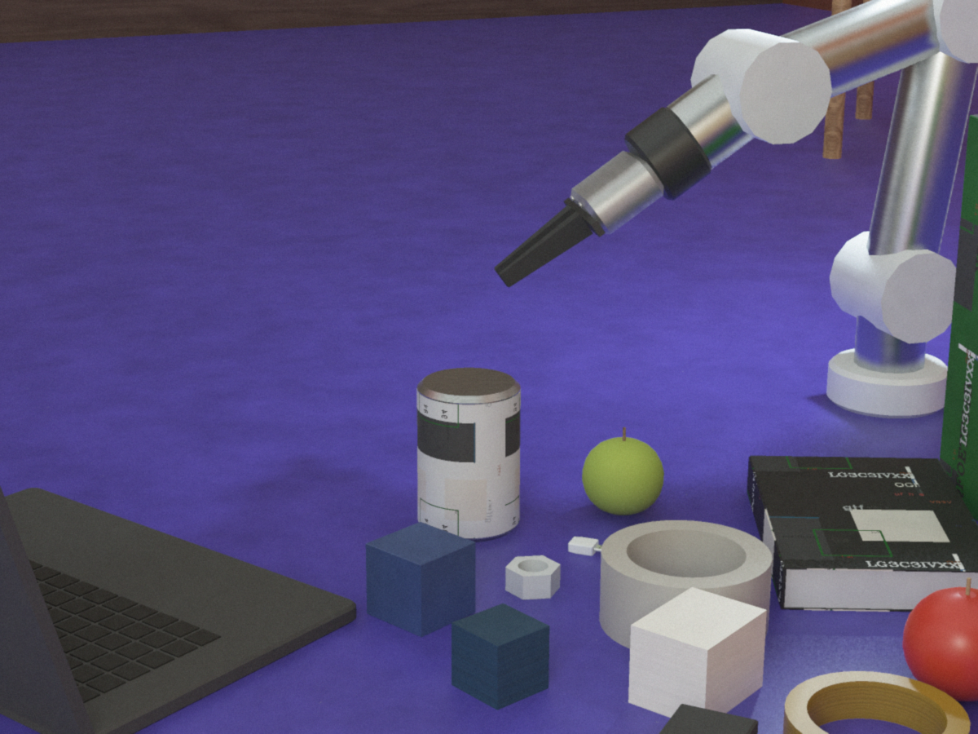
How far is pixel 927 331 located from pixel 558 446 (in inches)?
13.22

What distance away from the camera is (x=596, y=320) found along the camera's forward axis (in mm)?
1798

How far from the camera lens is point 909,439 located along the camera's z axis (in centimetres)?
146.2

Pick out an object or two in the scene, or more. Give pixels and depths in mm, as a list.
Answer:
- cube [500,656]: 1008 mm
- nut [532,577]: 1156 mm

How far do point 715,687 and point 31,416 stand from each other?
29.24 inches

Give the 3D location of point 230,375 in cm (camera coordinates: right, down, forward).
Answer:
(-23.9, 0.8, 161.9)

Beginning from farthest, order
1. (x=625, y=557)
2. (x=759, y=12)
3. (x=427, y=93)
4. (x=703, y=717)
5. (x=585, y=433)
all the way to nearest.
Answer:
(x=759, y=12) > (x=427, y=93) > (x=585, y=433) > (x=625, y=557) > (x=703, y=717)

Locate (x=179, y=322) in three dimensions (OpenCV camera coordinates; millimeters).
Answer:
(-315, -45, 1786)

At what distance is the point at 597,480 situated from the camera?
1.277 m

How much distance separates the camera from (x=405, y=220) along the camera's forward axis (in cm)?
223.7

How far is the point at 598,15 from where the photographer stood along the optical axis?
4507 mm

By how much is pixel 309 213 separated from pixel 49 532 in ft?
3.580

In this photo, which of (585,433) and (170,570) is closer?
(170,570)

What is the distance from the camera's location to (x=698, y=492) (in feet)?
4.415

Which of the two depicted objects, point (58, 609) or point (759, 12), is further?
point (759, 12)

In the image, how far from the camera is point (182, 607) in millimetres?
1118

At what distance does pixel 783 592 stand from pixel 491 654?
23.3cm

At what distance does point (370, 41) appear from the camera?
3989 millimetres
